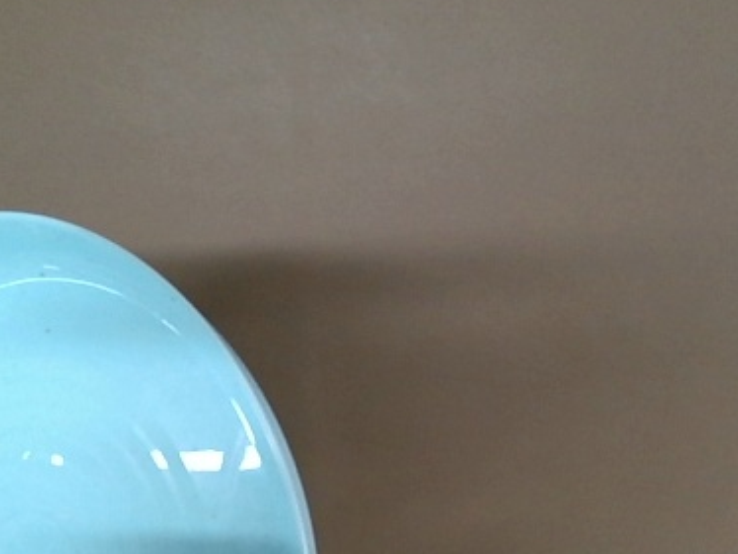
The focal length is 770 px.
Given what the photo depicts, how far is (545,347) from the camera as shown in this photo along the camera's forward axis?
49.7cm

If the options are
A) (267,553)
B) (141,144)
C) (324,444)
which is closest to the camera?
(267,553)

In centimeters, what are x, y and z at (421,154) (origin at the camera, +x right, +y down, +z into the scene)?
(3.2, -7.4, 47.5)

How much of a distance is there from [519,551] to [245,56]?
1.218 ft

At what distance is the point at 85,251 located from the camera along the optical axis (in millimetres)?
174

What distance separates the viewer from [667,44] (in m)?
0.473

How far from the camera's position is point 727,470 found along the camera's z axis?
20.34 inches

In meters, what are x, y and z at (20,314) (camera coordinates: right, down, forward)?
(-0.086, 0.009, 0.187)

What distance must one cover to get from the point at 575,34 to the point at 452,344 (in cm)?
20.1

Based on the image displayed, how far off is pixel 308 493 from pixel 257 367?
0.094 metres

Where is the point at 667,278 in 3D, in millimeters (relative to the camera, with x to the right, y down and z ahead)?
(192, 2, 494)

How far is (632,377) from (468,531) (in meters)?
0.152

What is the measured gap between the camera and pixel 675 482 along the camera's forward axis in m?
0.516

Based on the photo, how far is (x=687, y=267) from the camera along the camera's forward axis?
1.620ft

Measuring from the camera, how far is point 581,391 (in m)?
0.503

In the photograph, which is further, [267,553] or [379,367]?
[379,367]

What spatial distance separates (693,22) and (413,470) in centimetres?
32.8

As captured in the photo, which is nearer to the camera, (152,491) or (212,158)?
(152,491)

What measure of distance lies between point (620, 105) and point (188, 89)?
0.261 meters

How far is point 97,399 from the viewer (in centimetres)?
18.4

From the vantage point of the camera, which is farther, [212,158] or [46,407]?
[212,158]

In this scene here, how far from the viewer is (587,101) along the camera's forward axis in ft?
1.561

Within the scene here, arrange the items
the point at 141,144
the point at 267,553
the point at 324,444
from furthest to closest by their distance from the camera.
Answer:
the point at 324,444 → the point at 141,144 → the point at 267,553
